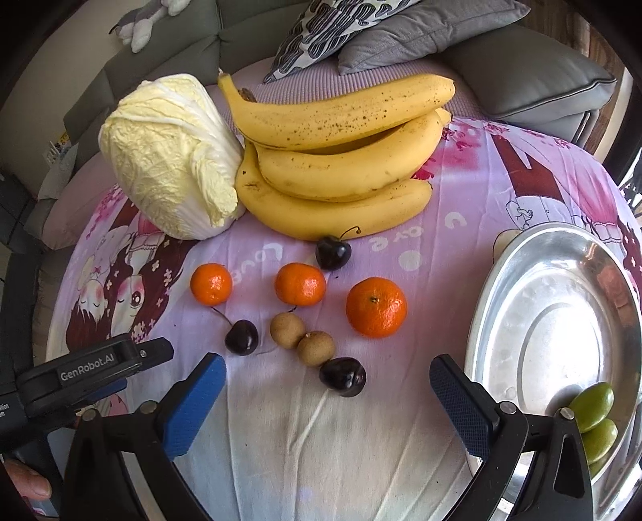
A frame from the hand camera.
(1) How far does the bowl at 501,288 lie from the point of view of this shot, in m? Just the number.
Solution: 0.156
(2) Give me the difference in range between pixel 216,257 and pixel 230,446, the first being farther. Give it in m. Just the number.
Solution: 0.080
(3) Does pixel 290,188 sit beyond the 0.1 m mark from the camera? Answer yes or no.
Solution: yes
